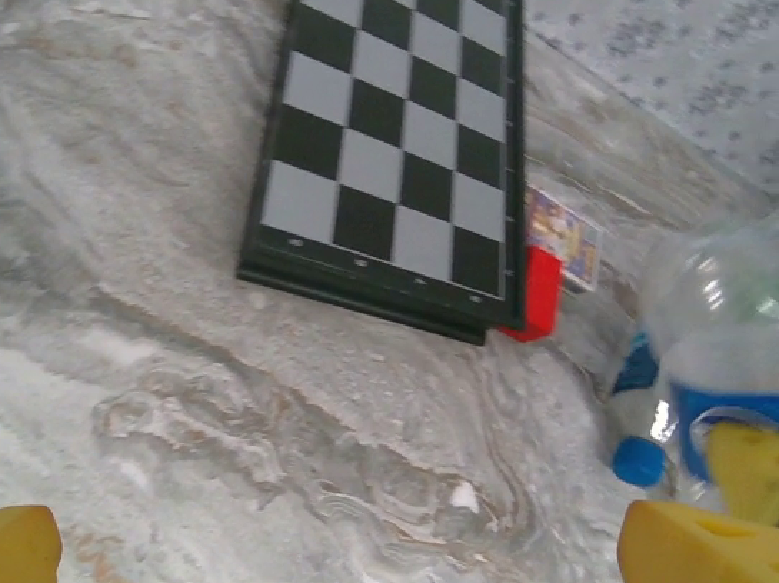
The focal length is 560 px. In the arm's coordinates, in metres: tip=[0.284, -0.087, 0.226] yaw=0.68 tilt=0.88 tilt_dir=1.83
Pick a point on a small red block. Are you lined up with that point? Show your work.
Small red block: at (533, 287)
Where the gripper would land if lowered straight down: (146, 523)
Gap right in the picture ≈ 0.236 m
Gap up in the picture ≈ 0.153 m
Picture right, in the arm's axes = (cos(yaw), sin(yaw)) = (cos(0.68), sin(0.68)) = (0.778, 0.629)
Picture up, in the arm's axes = (-sin(yaw), cos(yaw)) = (-0.629, 0.778)
Move = gap right · picture right + gap up · picture up = 0.236 · (0.778, 0.629) + 0.153 · (-0.629, 0.778) = (0.087, 0.267) m
Target = tip + move = (0.284, -0.087) + (0.087, 0.267) = (0.371, 0.180) m
Distance to move = √(0.087² + 0.267²) = 0.281 m
Lined up (within 0.02 m)? 0.281 ≥ 0.02, so no
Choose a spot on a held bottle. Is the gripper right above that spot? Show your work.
Held bottle: at (708, 339)
Where the gripper would land if lowered straight down: (146, 523)
Gap right in the picture ≈ 0.131 m
Gap up in the picture ≈ 0.054 m
Picture right, in the arm's axes = (cos(yaw), sin(yaw)) = (cos(0.68), sin(0.68)) = (0.778, 0.629)
Picture up, in the arm's axes = (-sin(yaw), cos(yaw)) = (-0.629, 0.778)
Move = gap right · picture right + gap up · picture up = 0.131 · (0.778, 0.629) + 0.054 · (-0.629, 0.778) = (0.068, 0.124) m
Target = tip + move = (0.284, -0.087) + (0.068, 0.124) = (0.352, 0.037) m
Distance to move = √(0.068² + 0.124²) = 0.141 m
Lined up (within 0.02 m)? 0.141 ≥ 0.02, so no
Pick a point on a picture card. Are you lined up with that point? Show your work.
Picture card: at (565, 237)
Where the gripper would land if lowered straight down: (146, 523)
Gap right in the picture ≈ 0.285 m
Gap up in the picture ≈ 0.207 m
Picture right, in the arm's axes = (cos(yaw), sin(yaw)) = (cos(0.68), sin(0.68)) = (0.778, 0.629)
Picture up, in the arm's axes = (-sin(yaw), cos(yaw)) = (-0.629, 0.778)
Move = gap right · picture right + gap up · picture up = 0.285 · (0.778, 0.629) + 0.207 · (-0.629, 0.778) = (0.092, 0.340) m
Target = tip + move = (0.284, -0.087) + (0.092, 0.340) = (0.376, 0.253) m
Distance to move = √(0.092² + 0.340²) = 0.352 m
Lined up (within 0.02 m)? 0.352 ≥ 0.02, so no
